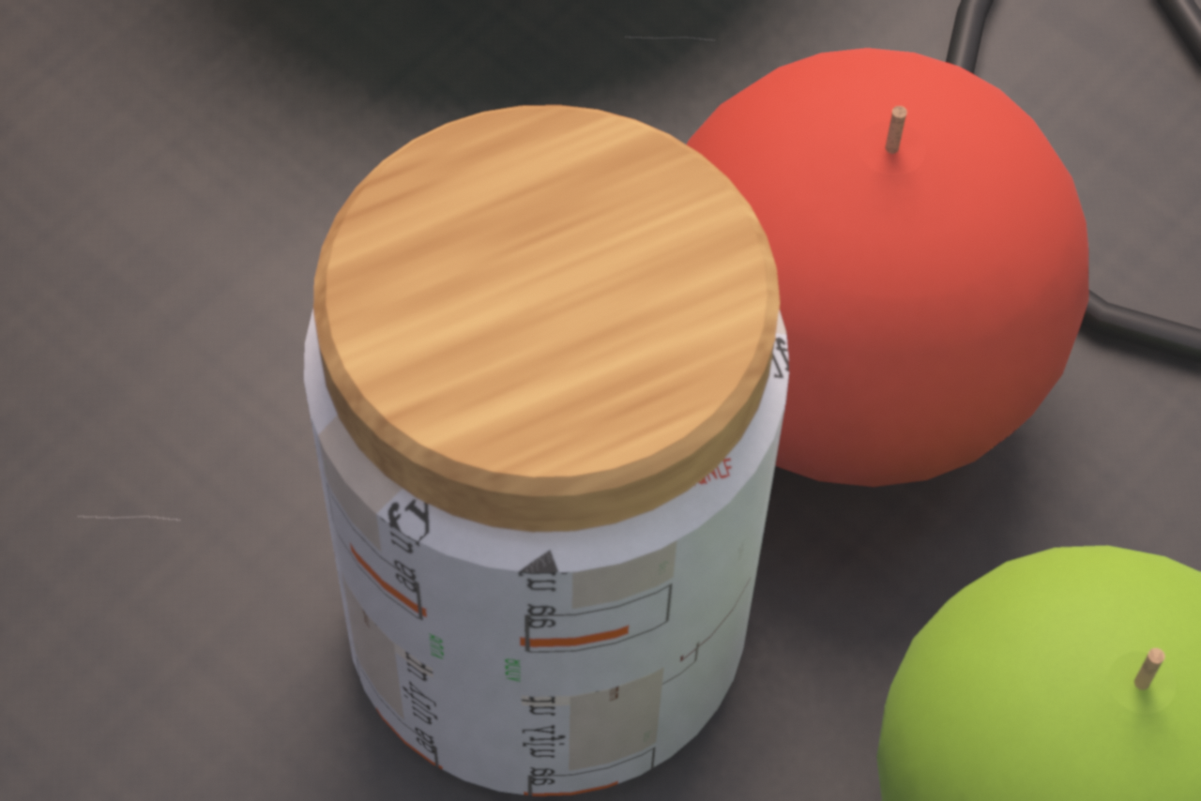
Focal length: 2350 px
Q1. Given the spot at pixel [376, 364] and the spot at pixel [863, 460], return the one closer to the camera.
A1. The spot at pixel [376, 364].

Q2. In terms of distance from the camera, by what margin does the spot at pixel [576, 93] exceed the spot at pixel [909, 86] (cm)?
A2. 9.0 centimeters.

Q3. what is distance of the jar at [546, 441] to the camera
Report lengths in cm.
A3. 33.0 centimeters.

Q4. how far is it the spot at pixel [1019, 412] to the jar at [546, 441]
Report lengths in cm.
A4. 12.5 centimeters.

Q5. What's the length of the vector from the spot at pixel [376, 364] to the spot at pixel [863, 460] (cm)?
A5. 11.6 centimeters.

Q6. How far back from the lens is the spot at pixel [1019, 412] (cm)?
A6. 42.3 centimeters.

